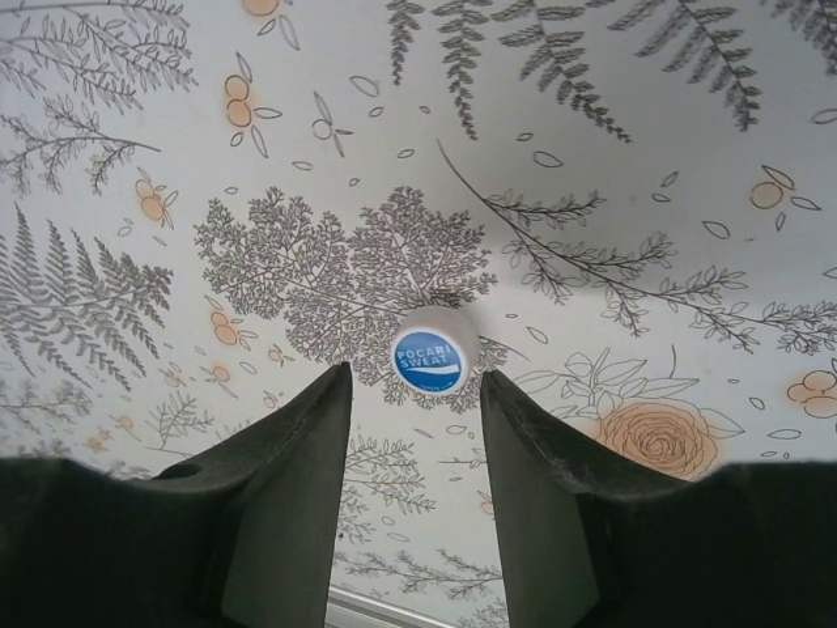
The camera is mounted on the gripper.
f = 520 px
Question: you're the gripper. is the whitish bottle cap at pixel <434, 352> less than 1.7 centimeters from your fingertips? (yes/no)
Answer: No

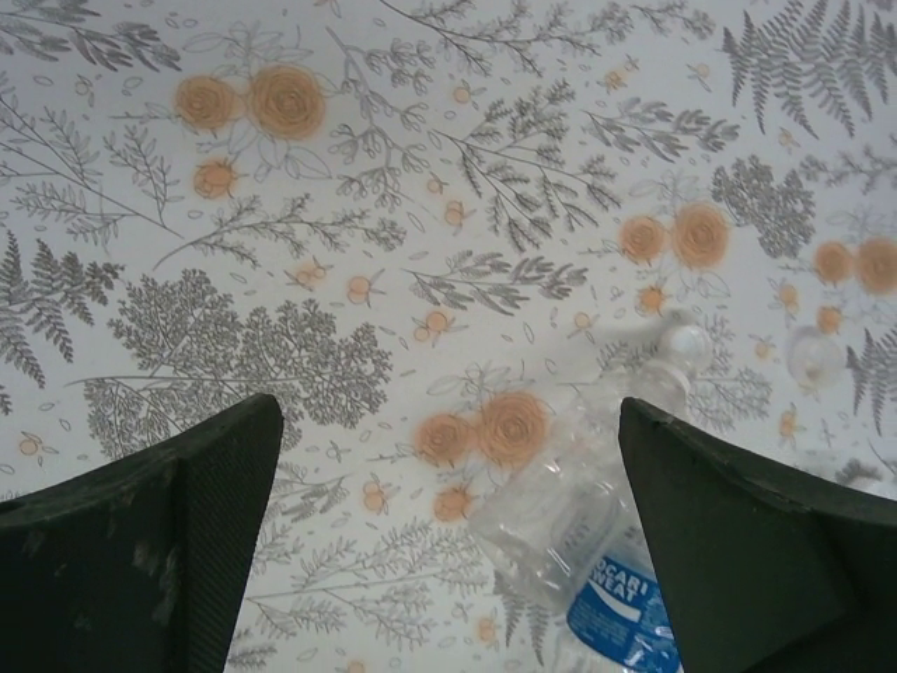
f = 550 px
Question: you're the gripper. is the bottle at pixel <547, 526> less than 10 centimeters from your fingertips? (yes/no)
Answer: No

